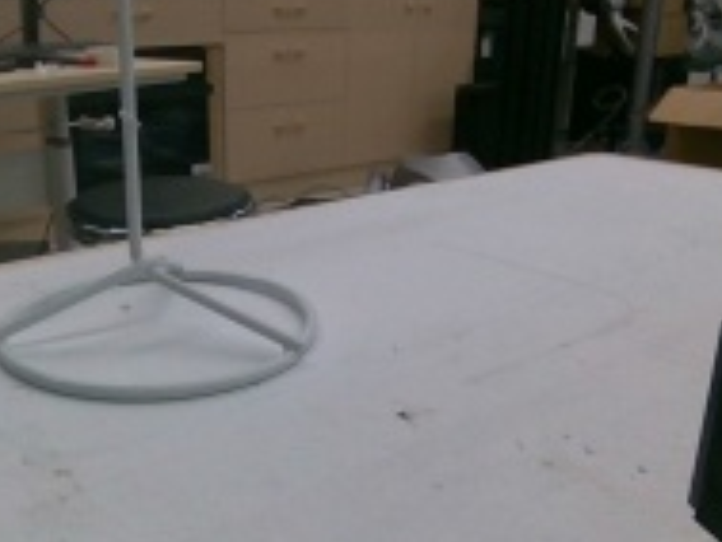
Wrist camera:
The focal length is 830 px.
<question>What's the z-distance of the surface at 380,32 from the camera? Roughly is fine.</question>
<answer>In this image, the depth of the surface at 380,32 is roughly 344 cm.</answer>
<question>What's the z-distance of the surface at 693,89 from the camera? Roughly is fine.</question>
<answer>In this image, the depth of the surface at 693,89 is roughly 249 cm.</answer>
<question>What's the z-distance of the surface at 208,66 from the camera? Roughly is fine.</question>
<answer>In this image, the depth of the surface at 208,66 is roughly 297 cm.</answer>
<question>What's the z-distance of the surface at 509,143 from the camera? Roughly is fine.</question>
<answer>In this image, the depth of the surface at 509,143 is roughly 165 cm.</answer>
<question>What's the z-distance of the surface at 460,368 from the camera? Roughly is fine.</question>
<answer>In this image, the depth of the surface at 460,368 is roughly 33 cm.</answer>
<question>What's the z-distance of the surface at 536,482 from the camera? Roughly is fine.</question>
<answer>In this image, the depth of the surface at 536,482 is roughly 25 cm.</answer>
